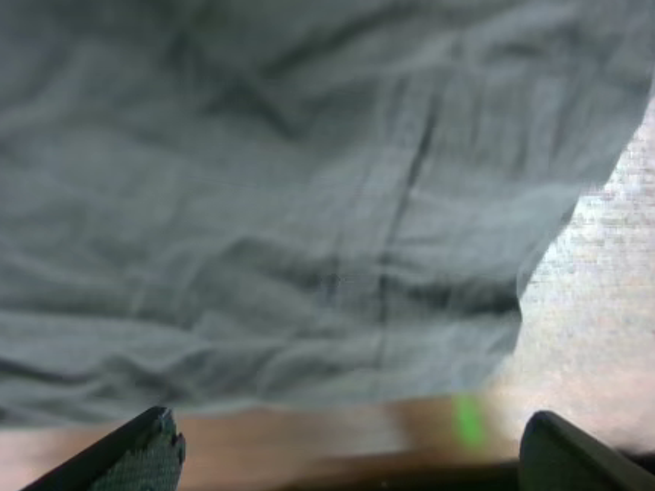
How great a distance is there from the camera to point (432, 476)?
0.262 meters

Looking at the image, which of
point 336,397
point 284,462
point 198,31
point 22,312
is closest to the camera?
point 198,31

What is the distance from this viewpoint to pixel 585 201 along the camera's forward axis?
0.467 ft

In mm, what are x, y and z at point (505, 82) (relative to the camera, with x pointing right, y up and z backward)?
(42, 39, -115)

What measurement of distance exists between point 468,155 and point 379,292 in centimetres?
4.9

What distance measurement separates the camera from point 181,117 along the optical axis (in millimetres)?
115

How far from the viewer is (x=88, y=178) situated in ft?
0.405

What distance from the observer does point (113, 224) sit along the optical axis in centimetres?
13.3

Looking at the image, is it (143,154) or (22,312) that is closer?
(143,154)

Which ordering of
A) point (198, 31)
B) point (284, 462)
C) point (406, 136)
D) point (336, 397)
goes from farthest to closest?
1. point (284, 462)
2. point (336, 397)
3. point (406, 136)
4. point (198, 31)

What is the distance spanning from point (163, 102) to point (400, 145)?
0.057m

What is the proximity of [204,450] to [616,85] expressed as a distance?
20.8 centimetres

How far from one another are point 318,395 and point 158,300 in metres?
0.064

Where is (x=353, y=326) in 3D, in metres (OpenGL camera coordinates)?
(0.008, -0.025, -0.155)

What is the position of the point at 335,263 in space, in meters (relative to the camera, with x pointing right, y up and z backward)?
(0.002, -0.006, -0.148)

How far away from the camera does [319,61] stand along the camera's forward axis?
4.27 inches

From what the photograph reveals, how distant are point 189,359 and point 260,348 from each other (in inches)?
0.92

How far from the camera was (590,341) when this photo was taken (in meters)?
0.191

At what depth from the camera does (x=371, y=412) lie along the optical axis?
21.1 centimetres

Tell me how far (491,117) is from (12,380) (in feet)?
0.554

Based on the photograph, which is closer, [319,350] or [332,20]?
[332,20]

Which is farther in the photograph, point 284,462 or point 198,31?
point 284,462

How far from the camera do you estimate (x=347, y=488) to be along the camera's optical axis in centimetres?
26.1
